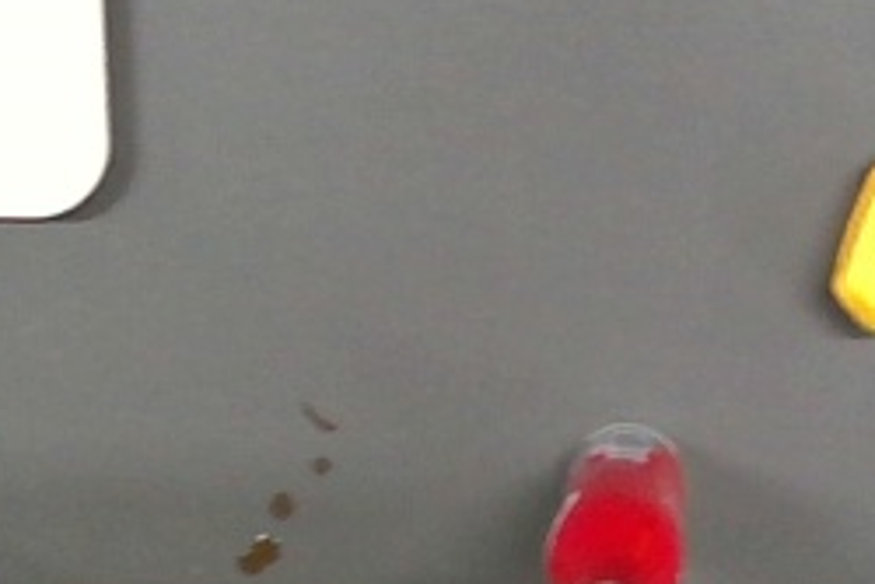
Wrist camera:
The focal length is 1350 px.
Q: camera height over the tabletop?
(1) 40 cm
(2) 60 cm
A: 2
